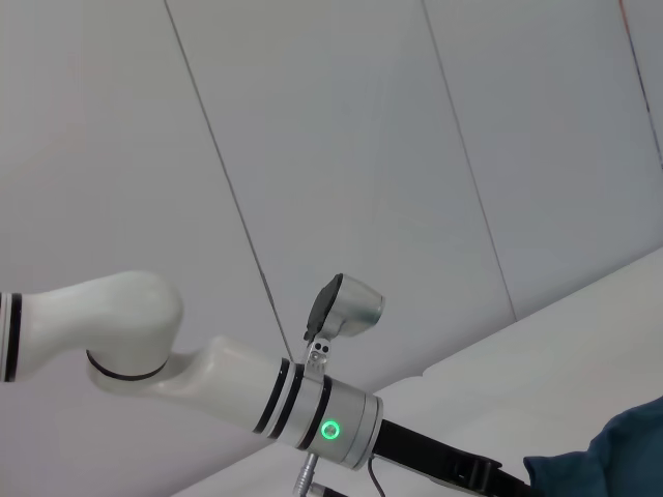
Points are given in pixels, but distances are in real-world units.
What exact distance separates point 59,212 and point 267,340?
325 millimetres

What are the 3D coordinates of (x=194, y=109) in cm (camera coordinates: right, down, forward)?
(-19.3, -19.2, 85.2)

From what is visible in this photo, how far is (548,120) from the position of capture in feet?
3.557

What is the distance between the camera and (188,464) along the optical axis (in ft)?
2.852

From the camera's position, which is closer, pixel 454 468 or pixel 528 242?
pixel 454 468

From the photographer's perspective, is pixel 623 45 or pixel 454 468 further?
pixel 623 45

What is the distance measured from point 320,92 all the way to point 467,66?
0.856 ft

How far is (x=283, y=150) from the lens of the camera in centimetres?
90.5

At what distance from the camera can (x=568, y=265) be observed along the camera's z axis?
111.4 cm

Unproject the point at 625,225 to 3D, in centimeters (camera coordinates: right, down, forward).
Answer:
(52.7, -4.7, 116.0)

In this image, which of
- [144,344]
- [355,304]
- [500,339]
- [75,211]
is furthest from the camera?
[500,339]

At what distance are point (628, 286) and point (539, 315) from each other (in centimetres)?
15.0

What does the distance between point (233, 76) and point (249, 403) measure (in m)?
0.546

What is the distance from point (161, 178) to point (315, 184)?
0.722 ft

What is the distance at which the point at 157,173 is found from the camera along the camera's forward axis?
2.752 ft

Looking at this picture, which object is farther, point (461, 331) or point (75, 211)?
point (461, 331)

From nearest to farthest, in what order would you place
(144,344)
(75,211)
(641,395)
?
(144,344)
(641,395)
(75,211)

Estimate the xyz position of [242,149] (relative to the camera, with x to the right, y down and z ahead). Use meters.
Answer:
(-0.133, -0.142, 0.882)

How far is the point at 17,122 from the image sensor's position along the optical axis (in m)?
0.769

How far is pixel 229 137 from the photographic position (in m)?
0.873

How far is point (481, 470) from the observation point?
1.566 ft

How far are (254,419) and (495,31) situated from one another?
812mm

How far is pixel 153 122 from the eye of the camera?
83.3 cm
